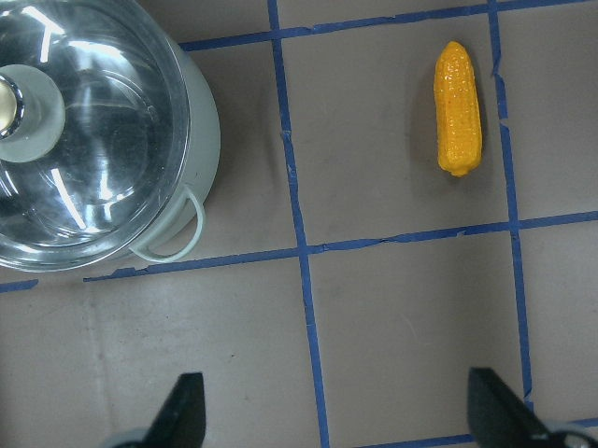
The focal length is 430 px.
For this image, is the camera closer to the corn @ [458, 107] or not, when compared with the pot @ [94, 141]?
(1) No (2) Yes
(1)

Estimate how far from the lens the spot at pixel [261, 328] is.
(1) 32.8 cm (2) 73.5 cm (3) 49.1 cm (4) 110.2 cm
(3)

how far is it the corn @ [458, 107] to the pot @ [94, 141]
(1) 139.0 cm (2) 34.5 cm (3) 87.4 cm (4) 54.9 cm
(2)

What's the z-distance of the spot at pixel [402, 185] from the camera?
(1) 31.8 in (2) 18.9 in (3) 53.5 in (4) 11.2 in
(2)

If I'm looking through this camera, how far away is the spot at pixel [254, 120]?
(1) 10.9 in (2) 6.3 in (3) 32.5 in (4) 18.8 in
(4)

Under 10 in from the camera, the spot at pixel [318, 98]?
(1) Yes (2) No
(2)

